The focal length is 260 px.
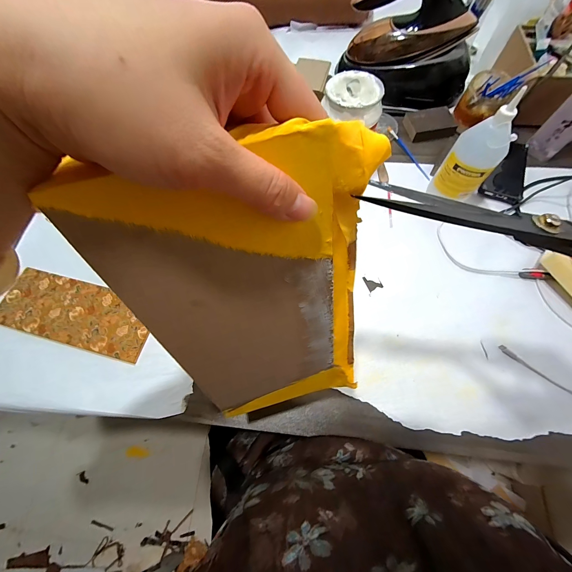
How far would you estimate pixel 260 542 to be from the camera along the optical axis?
18.2cm

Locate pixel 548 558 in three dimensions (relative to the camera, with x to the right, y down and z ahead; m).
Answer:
(0.175, 0.181, 0.171)

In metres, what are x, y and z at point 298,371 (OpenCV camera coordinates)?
(0.013, 0.092, 0.275)

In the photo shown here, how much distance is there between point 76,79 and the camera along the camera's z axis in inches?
2.80

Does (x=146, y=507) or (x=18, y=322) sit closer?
(x=18, y=322)

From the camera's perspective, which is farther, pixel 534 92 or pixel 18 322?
pixel 534 92

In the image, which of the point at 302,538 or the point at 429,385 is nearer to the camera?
the point at 302,538

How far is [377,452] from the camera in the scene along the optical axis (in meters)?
0.329

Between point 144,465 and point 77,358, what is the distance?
0.897m

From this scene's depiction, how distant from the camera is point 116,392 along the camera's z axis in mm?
407

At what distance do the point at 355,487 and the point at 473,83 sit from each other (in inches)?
30.10

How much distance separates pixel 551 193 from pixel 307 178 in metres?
0.672

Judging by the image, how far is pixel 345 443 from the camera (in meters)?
0.348

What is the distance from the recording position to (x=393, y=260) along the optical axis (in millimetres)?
481

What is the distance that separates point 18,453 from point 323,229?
1.695 m

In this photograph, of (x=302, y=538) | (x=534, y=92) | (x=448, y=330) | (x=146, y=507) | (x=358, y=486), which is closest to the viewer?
(x=302, y=538)

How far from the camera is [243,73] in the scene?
97 mm

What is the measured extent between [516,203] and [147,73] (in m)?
0.670

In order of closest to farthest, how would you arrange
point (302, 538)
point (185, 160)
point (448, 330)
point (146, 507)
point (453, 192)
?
point (185, 160), point (302, 538), point (448, 330), point (453, 192), point (146, 507)

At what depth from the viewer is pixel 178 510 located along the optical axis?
981 millimetres

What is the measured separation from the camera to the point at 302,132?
11.6cm

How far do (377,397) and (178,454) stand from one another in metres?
1.039

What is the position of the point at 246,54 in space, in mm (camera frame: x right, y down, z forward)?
(-14, -84, 94)
